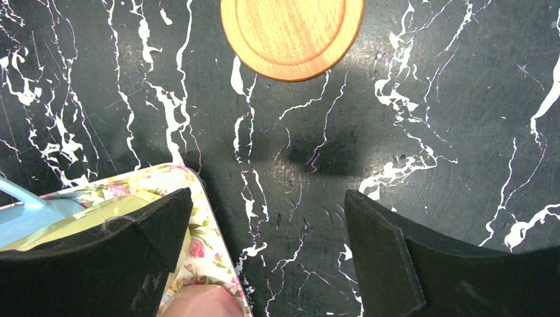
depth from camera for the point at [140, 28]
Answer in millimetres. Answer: I'd say 203 mm.
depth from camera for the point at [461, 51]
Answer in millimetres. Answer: I'd say 174 mm.
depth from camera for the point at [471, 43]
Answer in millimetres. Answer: I'd say 173 mm.
